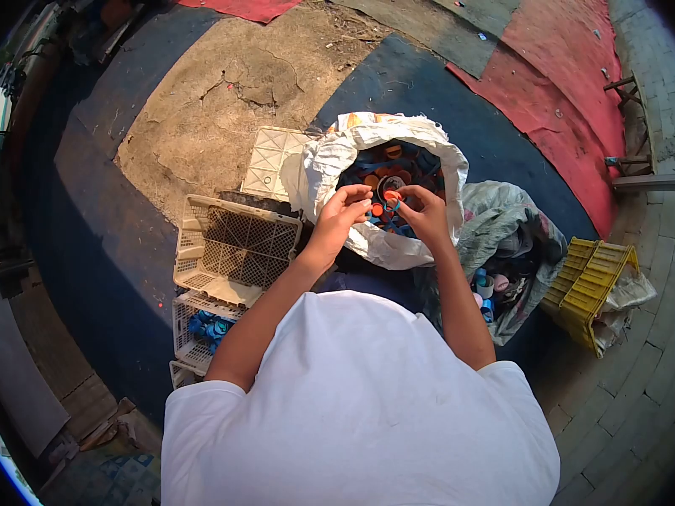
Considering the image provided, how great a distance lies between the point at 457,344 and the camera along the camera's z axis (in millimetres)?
390

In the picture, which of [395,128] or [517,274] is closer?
[395,128]

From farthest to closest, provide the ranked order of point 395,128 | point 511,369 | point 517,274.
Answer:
point 517,274
point 395,128
point 511,369

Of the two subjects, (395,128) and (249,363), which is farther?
(395,128)

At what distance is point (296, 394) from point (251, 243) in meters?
0.873

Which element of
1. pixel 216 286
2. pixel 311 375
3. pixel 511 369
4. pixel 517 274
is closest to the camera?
pixel 311 375

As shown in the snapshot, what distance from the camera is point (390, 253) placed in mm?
543

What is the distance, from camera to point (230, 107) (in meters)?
1.358

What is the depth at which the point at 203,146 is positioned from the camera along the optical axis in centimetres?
137.6

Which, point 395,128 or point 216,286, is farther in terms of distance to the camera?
point 216,286

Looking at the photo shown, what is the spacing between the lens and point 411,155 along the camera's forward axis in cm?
59.5

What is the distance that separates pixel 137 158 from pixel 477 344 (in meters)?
2.113

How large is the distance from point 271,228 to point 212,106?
1.089m

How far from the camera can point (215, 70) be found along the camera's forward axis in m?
1.276

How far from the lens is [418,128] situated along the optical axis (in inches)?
18.95

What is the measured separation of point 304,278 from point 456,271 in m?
0.261

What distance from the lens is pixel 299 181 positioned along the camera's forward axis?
556 mm

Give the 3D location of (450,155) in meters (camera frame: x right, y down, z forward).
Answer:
(0.237, -0.205, 0.479)

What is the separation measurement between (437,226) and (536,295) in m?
0.597

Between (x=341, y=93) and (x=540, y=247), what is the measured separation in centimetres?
130.5

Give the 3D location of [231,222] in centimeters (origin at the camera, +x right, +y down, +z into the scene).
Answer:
(-43.7, -12.6, 99.6)

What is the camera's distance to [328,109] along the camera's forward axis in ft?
4.356

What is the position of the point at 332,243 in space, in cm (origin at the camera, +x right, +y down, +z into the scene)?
(-0.7, -1.3, 38.1)
